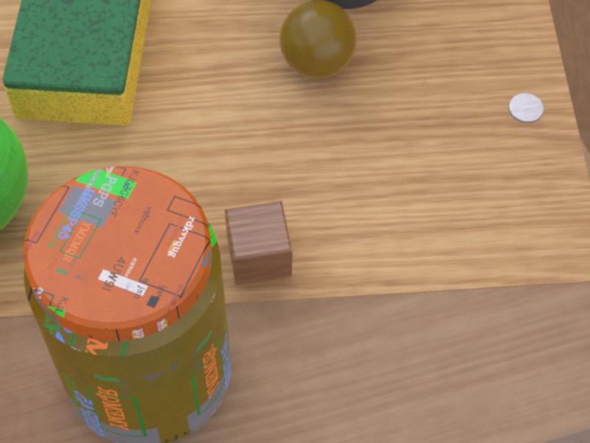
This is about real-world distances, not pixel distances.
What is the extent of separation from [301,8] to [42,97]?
0.147 m

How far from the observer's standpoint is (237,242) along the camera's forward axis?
59.4 centimetres

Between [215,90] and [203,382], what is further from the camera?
[215,90]

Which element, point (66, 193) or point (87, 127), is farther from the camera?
point (87, 127)

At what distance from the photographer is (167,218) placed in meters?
0.485

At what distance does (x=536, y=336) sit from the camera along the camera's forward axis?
60.3 centimetres

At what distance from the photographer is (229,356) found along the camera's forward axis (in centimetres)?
57.2

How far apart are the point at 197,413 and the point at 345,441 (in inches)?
2.88

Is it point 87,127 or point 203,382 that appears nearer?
point 203,382

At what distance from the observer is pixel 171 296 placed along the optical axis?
46.7cm

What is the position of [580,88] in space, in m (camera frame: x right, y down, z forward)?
(0.269, -0.125, 1.140)

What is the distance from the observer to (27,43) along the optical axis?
2.131ft

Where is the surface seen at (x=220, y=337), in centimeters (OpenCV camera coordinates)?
(-3.2, 5.1, 52.9)

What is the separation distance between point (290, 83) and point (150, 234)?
0.728 feet

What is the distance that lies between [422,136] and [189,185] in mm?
131

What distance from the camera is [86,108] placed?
2.135 ft

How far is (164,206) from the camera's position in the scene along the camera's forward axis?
0.488 m

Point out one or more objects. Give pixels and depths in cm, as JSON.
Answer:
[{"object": "ball", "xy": [318, 39], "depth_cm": 64.8}, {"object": "jar", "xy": [130, 303], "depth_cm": 46.6}]
